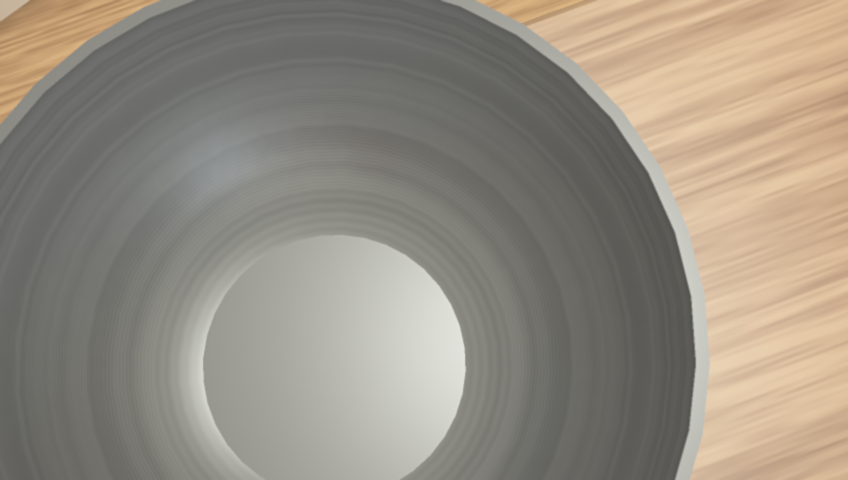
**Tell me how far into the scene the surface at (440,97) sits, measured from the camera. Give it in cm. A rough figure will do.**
32cm.

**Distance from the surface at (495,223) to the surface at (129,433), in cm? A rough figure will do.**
11cm.

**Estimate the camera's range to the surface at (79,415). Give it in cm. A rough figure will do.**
32cm.

